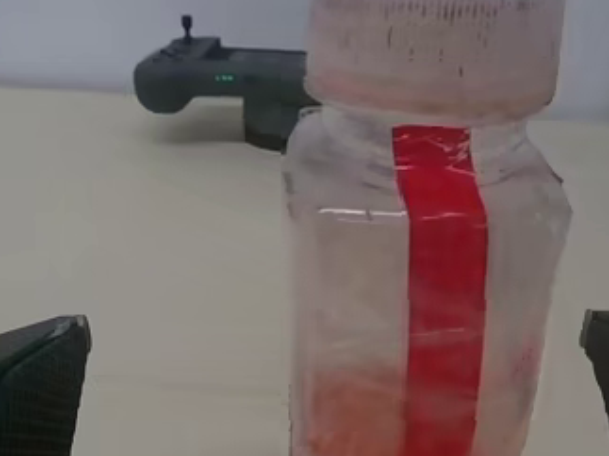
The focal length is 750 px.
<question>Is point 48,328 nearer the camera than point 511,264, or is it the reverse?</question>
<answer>point 48,328</answer>
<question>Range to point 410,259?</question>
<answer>roughly 4.4 inches</answer>
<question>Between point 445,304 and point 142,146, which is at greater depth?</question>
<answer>point 142,146</answer>
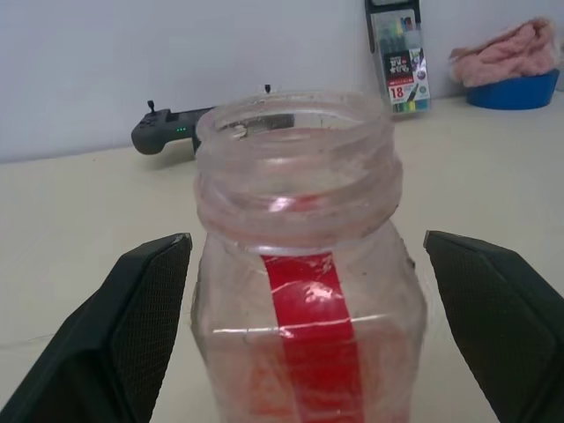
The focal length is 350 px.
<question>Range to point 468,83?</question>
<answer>roughly 21.7 inches</answer>
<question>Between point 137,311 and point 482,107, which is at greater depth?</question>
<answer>point 482,107</answer>
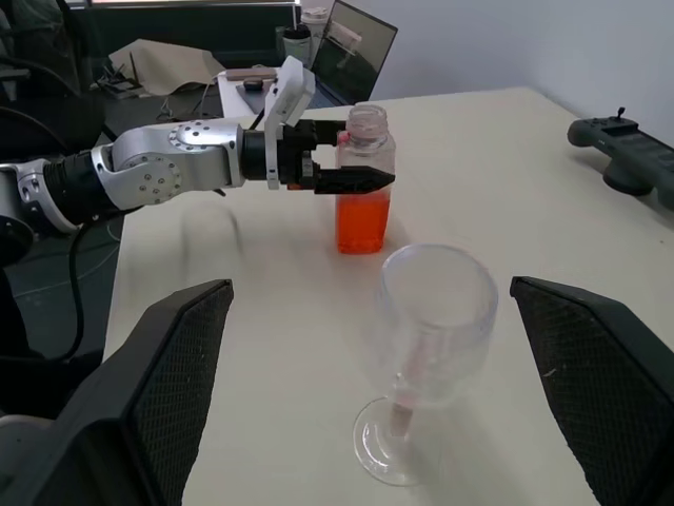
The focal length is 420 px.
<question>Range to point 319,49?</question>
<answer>roughly 46.7 inches</answer>
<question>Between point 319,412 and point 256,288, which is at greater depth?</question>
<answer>point 256,288</answer>
